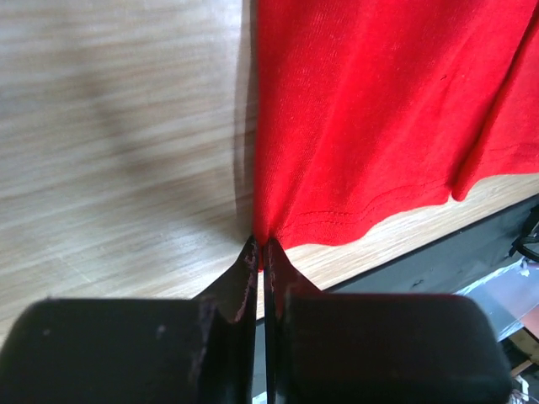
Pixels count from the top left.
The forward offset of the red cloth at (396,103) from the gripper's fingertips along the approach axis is 33 mm.
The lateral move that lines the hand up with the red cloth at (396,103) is 54 mm right.
